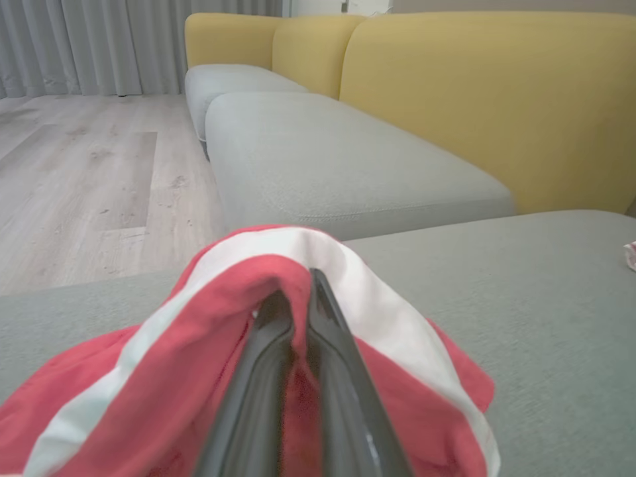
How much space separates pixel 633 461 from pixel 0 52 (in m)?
4.011

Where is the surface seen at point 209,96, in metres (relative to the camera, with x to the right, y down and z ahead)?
(-0.499, -0.651, 1.473)

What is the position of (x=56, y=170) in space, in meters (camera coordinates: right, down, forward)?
(-1.198, -0.315, 1.398)

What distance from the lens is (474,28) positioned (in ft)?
2.848

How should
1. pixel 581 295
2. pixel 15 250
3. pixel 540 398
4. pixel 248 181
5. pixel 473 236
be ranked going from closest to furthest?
pixel 540 398, pixel 581 295, pixel 473 236, pixel 248 181, pixel 15 250

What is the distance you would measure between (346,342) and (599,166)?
83.3 cm

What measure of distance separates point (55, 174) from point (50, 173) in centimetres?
3.2

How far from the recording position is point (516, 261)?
0.381 metres

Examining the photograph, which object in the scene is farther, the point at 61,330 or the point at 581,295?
the point at 581,295

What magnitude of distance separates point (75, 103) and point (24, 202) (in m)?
1.932

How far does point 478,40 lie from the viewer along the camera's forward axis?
84.1cm

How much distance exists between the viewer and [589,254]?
413mm

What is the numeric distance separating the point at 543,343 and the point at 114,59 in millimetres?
3617

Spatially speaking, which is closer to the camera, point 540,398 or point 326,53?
point 540,398

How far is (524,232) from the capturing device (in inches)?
18.04

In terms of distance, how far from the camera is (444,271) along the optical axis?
1.155 feet

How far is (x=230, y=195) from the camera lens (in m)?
0.805

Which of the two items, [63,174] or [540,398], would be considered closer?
[540,398]

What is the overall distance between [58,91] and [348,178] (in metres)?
3.449

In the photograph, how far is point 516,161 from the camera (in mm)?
758

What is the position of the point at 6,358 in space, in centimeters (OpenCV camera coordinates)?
(-23.5, 9.0, 21.7)

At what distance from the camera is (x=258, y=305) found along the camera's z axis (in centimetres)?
8.5

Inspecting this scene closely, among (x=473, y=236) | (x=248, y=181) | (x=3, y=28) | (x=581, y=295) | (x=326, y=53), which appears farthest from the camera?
(x=3, y=28)
